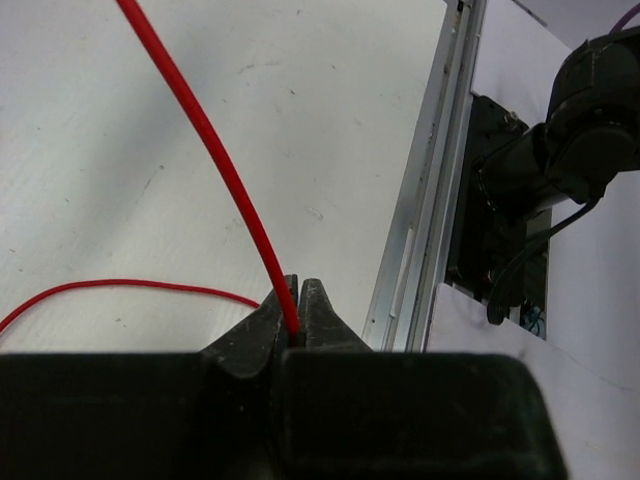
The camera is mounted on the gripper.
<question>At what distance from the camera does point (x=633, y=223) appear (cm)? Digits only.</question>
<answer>46.0</answer>
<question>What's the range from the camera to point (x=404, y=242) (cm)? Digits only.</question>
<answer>30.3</answer>
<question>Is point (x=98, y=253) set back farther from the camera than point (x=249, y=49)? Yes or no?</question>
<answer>no</answer>
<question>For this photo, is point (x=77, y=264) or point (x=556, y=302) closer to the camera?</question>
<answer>point (x=77, y=264)</answer>
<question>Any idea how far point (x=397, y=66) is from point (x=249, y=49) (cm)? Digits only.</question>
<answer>13.9</answer>
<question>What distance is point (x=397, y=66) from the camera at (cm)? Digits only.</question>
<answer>36.2</answer>
